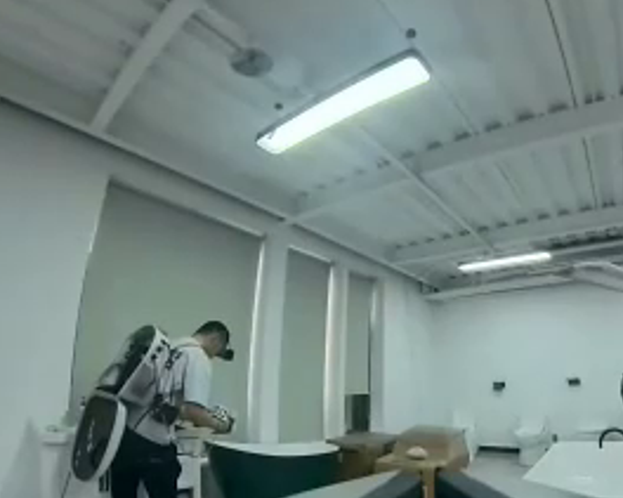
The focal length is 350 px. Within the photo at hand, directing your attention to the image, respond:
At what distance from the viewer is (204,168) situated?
9.769 ft

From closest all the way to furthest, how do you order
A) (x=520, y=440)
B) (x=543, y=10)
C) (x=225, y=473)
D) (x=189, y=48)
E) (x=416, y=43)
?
(x=543, y=10), (x=416, y=43), (x=189, y=48), (x=225, y=473), (x=520, y=440)

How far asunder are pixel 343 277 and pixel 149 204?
2239mm

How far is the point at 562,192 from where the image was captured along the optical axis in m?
2.73

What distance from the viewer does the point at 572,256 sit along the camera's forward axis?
356.5 centimetres

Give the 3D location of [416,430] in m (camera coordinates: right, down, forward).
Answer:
(0.935, 1.748, 3.022)

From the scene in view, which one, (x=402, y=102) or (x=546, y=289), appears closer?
(x=402, y=102)

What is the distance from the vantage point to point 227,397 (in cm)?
304.3

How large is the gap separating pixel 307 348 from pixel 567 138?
10.134 ft

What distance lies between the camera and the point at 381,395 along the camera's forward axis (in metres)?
4.16

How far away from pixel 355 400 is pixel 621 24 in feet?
14.27

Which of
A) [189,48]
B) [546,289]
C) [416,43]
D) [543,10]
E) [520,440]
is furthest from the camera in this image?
[546,289]

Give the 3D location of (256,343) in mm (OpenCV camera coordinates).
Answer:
(-533, 864, 3314)

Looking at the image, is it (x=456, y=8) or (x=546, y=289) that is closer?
(x=456, y=8)

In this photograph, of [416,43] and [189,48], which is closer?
[416,43]

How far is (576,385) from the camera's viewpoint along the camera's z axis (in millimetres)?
3420

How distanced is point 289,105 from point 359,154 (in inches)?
28.21

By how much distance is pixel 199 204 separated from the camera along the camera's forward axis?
10.503 feet

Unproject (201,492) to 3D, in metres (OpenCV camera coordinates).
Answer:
(-0.926, 1.784, 2.404)

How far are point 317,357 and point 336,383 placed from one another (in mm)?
375

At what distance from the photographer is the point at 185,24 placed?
71.73 inches

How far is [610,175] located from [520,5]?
1.95 meters

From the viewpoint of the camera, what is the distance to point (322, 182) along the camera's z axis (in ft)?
10.80
